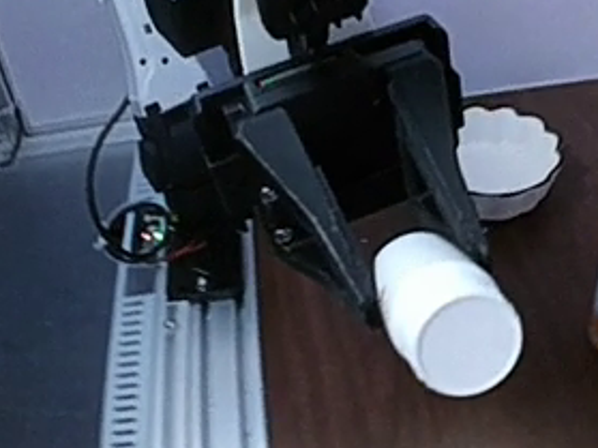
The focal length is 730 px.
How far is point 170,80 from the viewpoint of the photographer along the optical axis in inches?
22.59

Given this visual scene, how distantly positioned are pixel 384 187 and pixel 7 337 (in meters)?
0.47

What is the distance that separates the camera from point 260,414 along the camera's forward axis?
1.777 feet

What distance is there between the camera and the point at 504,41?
0.84 meters

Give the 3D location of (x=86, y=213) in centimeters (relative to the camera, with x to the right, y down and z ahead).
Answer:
(-22.0, -0.8, 73.5)

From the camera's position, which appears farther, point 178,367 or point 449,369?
point 178,367

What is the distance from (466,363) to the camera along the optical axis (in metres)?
0.18

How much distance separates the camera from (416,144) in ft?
0.77

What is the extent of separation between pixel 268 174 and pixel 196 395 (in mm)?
364

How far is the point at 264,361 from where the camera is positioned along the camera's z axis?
1.899ft

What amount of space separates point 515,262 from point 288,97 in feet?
1.39

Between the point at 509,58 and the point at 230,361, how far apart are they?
1.697ft

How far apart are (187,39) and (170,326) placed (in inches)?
12.23

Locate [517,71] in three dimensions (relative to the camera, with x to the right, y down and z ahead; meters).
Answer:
(0.272, -0.189, 0.863)

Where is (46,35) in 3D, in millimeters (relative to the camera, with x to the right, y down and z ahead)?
(-293, -206, 779)

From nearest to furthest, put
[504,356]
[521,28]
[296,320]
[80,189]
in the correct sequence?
1. [504,356]
2. [296,320]
3. [80,189]
4. [521,28]

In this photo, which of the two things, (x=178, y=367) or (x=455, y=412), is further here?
(x=178, y=367)

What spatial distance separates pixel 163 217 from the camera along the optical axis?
0.71 metres

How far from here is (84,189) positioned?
76.2 cm

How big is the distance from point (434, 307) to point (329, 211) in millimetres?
60

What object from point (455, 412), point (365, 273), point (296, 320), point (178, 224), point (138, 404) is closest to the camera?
point (365, 273)

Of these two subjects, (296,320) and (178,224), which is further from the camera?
(178,224)

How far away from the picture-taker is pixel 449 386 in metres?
0.18
